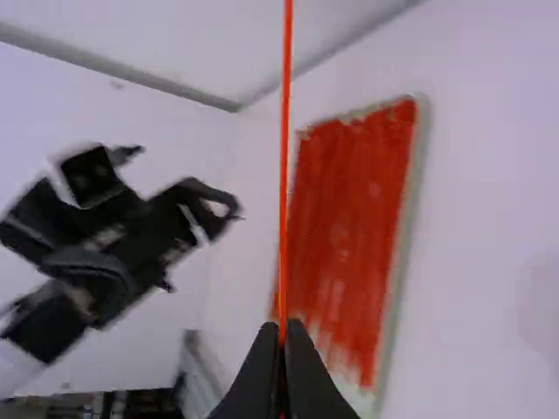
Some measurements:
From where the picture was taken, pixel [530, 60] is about 28.8 centimeters away.
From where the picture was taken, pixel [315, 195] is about 53.1 centimeters away.
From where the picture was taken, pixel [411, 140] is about 37.5 centimeters away.
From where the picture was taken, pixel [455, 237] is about 32.1 centimeters away.
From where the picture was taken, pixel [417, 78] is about 39.6 centimeters away.
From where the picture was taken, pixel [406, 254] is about 36.5 centimeters away.
